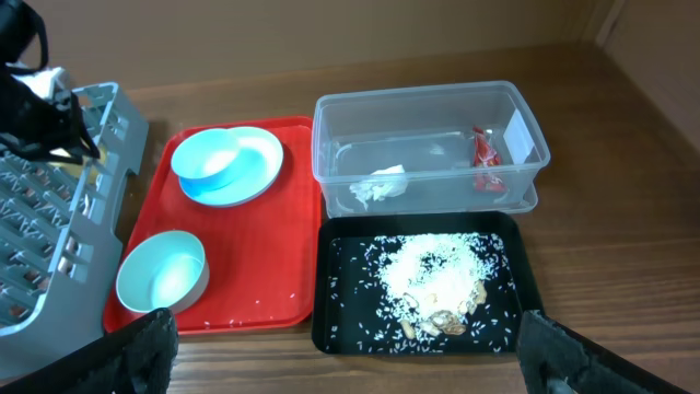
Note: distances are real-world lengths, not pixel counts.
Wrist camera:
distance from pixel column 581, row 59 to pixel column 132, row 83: 1.002 meters
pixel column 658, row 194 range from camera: 0.516 meters
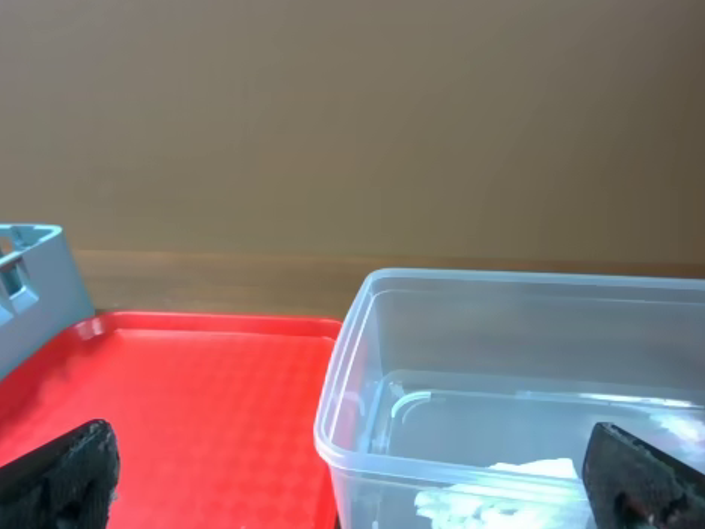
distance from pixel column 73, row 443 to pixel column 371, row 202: 0.540 meters
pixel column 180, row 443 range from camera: 0.344 meters
